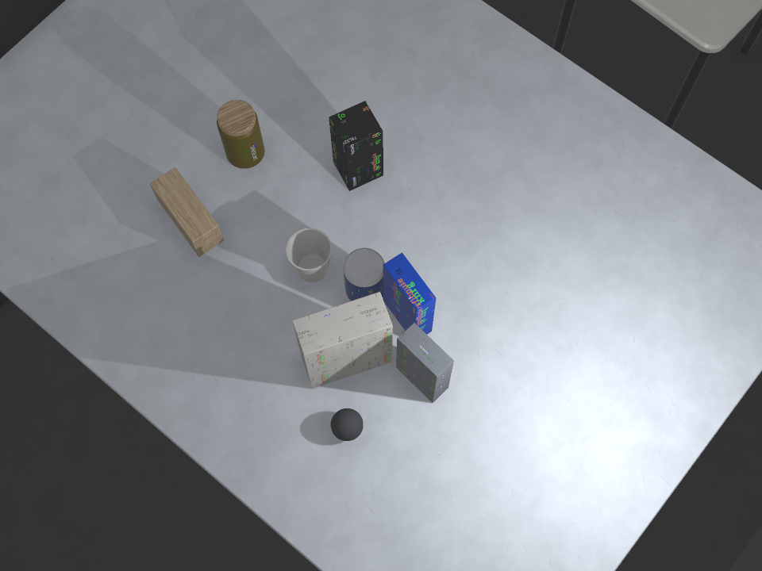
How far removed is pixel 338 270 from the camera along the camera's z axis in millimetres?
1967

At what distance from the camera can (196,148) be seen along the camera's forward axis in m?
2.06

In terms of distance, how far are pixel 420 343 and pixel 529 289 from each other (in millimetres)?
313

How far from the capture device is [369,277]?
184.5 cm

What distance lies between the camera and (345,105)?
209.1 cm

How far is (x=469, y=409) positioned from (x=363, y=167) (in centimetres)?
48.5

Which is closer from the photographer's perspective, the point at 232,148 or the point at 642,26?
the point at 232,148

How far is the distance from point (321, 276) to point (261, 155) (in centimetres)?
27.6

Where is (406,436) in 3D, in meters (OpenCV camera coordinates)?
(0.045, 0.265, 1.857)

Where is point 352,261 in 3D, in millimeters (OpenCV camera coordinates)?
(-51, -42, 1855)

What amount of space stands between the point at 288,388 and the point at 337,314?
0.781 feet

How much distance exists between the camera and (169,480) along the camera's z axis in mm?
2580

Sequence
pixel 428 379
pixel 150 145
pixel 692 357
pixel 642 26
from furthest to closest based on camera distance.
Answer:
pixel 642 26, pixel 150 145, pixel 692 357, pixel 428 379

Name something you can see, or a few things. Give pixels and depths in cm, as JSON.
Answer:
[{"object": "box", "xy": [344, 339], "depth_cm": 170.3}, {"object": "cup", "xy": [309, 254], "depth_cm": 197.3}]

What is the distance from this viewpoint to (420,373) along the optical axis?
5.863 feet

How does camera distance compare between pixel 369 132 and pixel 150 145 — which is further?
pixel 150 145

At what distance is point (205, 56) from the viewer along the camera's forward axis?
2.13 m

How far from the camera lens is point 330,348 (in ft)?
5.61
